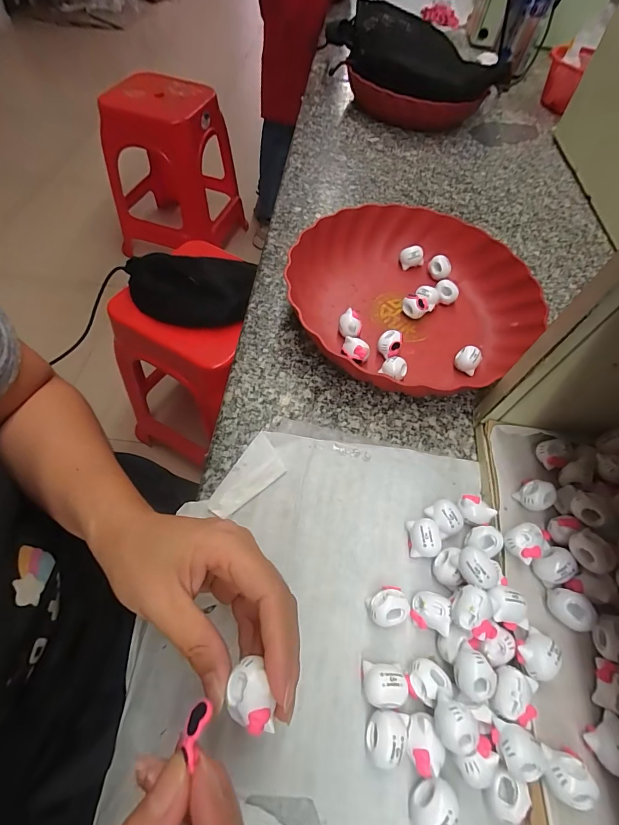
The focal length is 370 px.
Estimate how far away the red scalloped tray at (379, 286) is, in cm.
37.0
